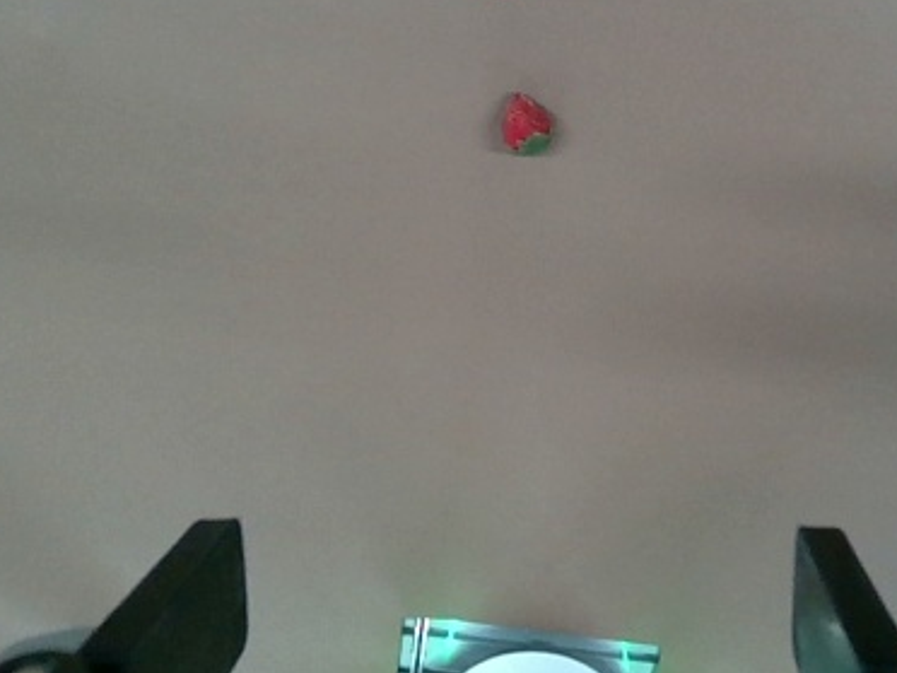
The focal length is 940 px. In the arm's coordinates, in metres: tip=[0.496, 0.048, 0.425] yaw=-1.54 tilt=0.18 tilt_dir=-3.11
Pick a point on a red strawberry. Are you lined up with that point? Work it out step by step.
Red strawberry: pixel (526, 121)
Where the gripper would land: (564, 97)
Gap right in the image ~ -0.022 m
Gap up in the image ~ -0.010 m
Image right, in the arm's axes = (cos(yaw), sin(yaw)) = (cos(-1.54), sin(-1.54)) = (0.031, -1.000)
Image up, in the arm's axes = (-sin(yaw), cos(yaw)) = (1.000, 0.031)
Move = gap right * image right + gap up * image up = -0.022 * (0.031, -1.000) + (-0.010) * (1.000, 0.031) = (-0.011, 0.022) m
Goal = tip + move = (0.496, 0.048) + (-0.011, 0.022) = (0.485, 0.070) m
Length of the move = sqrt((-0.011)**2 + 0.022**2) = 0.025 m
Lined up (within 0.02 m)? 0.025 >= 0.02, so no
